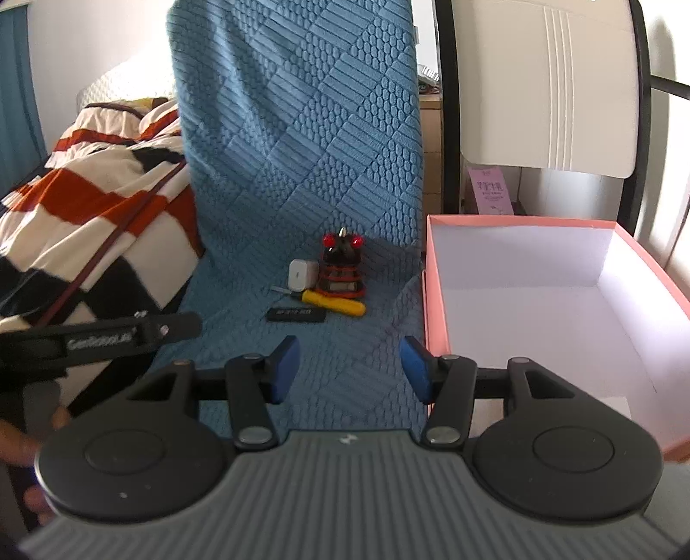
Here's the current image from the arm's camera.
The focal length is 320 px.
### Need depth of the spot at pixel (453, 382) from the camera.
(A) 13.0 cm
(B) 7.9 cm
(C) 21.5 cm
B

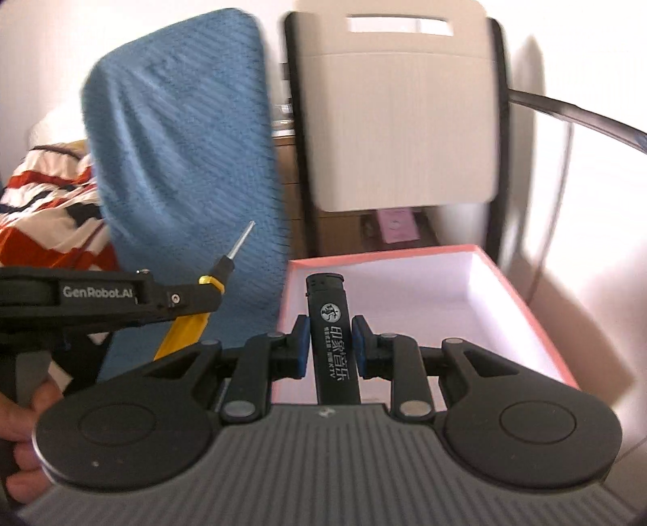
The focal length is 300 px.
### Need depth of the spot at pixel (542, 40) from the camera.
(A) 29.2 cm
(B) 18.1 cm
A

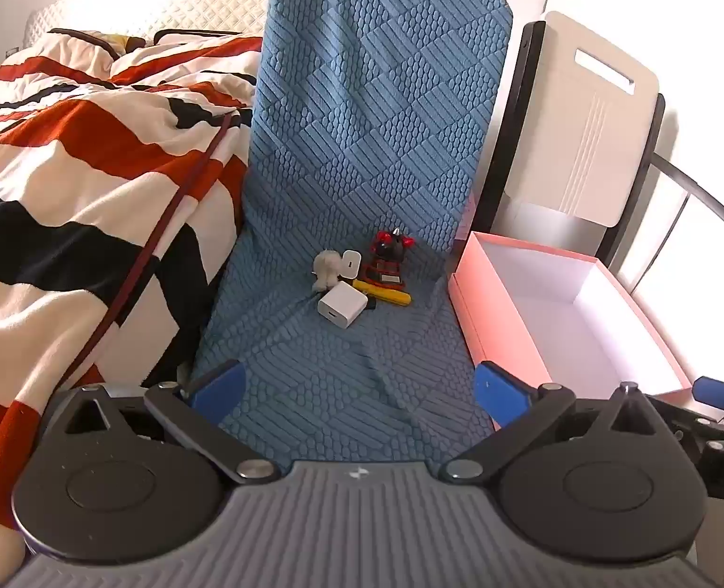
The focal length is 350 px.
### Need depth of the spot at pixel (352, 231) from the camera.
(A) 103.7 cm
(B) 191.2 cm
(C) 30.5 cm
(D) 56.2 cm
D

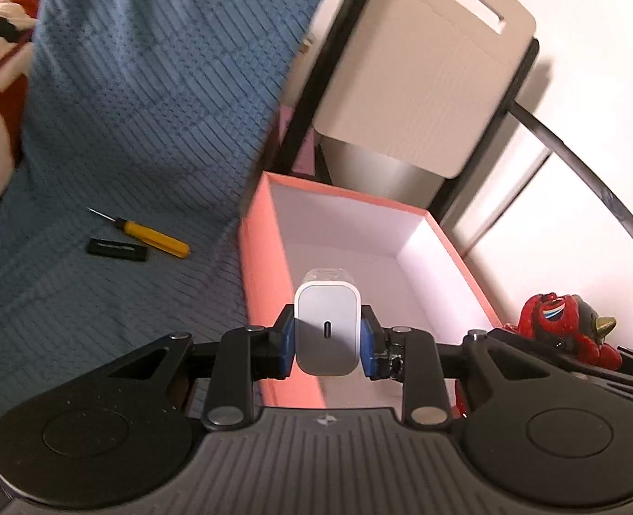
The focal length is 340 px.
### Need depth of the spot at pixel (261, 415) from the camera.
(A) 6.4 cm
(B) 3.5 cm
A

